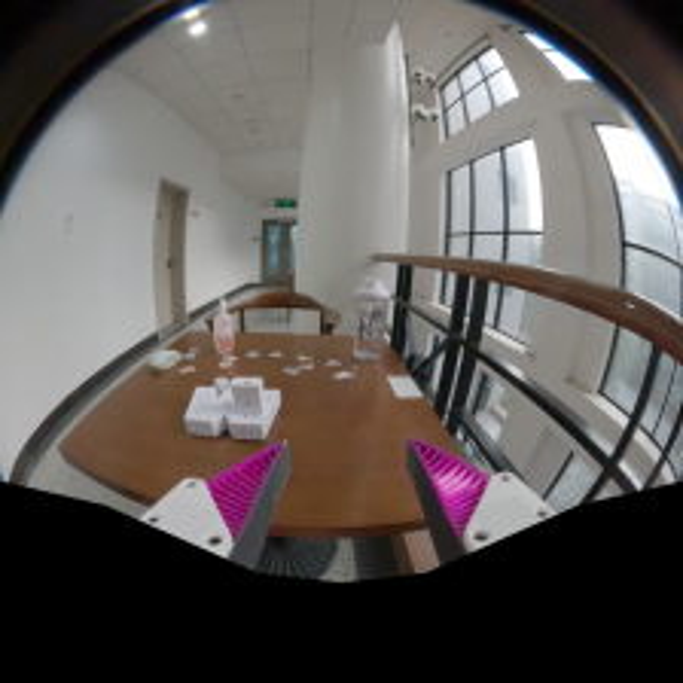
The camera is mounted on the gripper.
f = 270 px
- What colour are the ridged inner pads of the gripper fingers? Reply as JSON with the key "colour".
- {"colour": "magenta"}
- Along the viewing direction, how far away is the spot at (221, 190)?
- Close to 423 cm.
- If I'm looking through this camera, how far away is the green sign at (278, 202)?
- Roughly 633 cm.
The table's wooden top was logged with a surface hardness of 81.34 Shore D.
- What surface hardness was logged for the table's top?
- The logged surface hardness of the table's top is 81.34 Shore D.
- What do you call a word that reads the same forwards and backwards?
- A word that reads the same forwards and backwards is called a palindrome.
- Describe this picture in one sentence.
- A two-fingered gripper faces a brown table holding white boxes, bottles and small scattered pieces, in a white-walled corridor beside a railing and tall windows.
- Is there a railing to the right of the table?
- Yes, a railing runs along the right side of the table.
